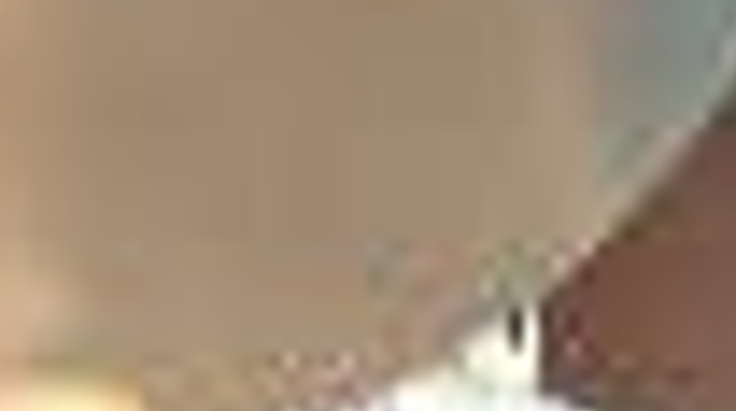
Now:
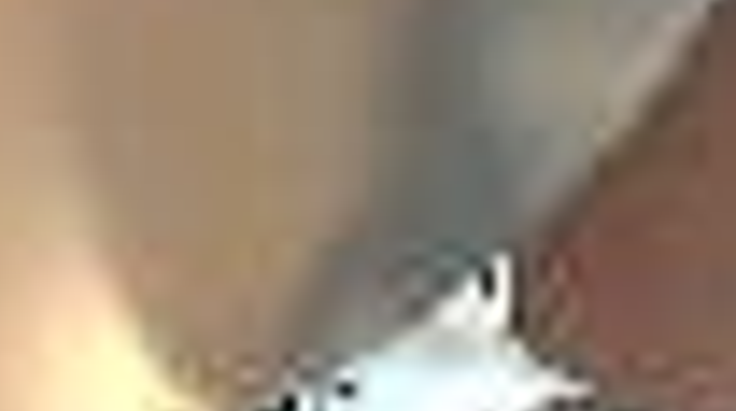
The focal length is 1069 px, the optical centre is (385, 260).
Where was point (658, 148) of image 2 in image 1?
[637, 253]
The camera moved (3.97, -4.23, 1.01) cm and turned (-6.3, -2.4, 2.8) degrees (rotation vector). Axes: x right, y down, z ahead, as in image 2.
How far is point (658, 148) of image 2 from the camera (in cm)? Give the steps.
Same point in image 1: (637, 253)
Lens distortion: small
Without the rotation = (637, 253) rotated by (6.3, 2.4, -2.8) degrees = (683, 121)
Shift in y = 121 − 148 = -27 px
Pixels from centre = 121 − 260 = -139 px
Depth = (focal length × move down − pixels from centre × move ahead) ÷ shift = (1069 × (-4.23) − (-139) × 1.01) ÷ (-27) = (-4521.87 − (-140.39)) ÷ (-27) = -4381.48 ÷ (-27) = 162.3 cm
